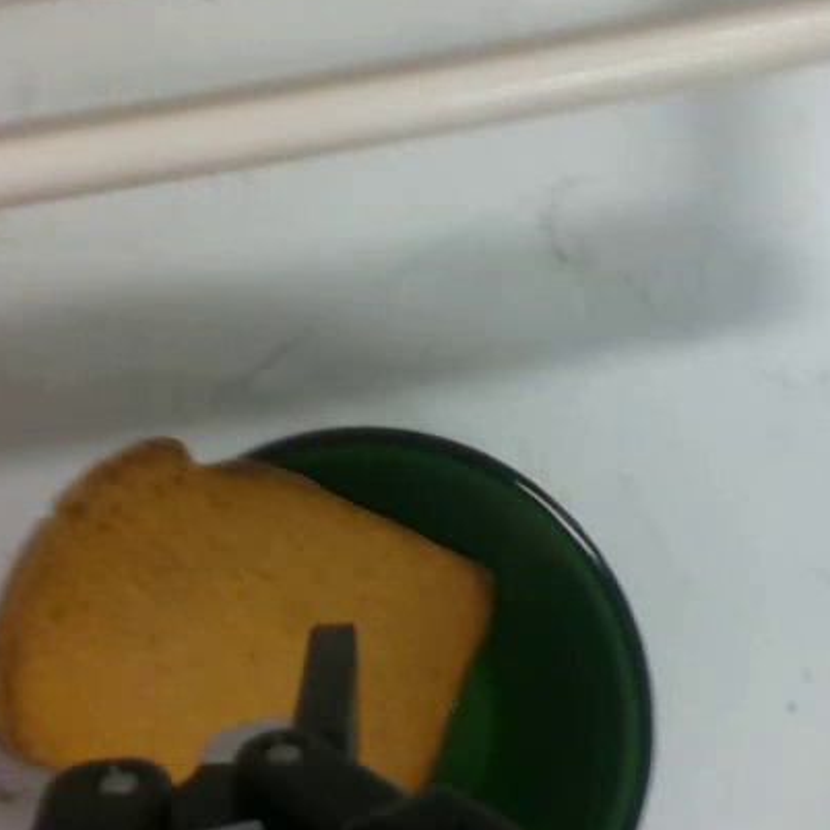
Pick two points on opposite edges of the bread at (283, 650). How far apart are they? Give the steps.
Real size: about 13.3 cm
Edge pixels: (11, 577), (455, 696)
Size in the image = sqrt((455 - 11)^2 + (696 - 577)^2) = 460 px
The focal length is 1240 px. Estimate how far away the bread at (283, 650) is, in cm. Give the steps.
Depth = focal length * real size / size in the image = 1240 * 13.3 / 460 = 35.9 cm
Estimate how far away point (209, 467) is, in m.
0.353
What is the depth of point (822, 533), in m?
0.417
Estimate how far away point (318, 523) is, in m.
0.357
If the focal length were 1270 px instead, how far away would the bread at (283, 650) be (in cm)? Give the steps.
Depth = focal length * real size / size in the image = 1270 * 13.3 / 460 = 36.7 cm
